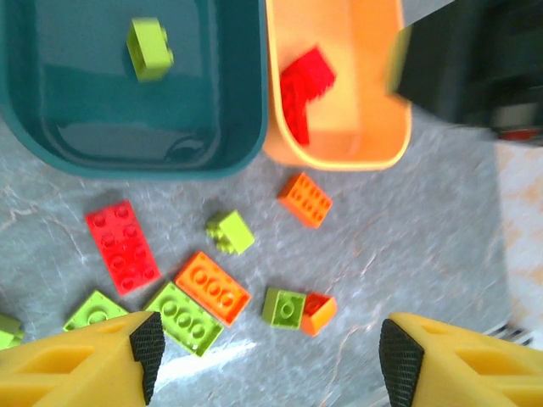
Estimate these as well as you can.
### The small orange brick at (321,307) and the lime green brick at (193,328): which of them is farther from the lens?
That would be the small orange brick.

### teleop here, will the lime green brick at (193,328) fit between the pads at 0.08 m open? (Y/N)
Y.

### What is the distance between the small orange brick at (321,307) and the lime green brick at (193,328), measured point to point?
Somewhere around 12.0 cm.

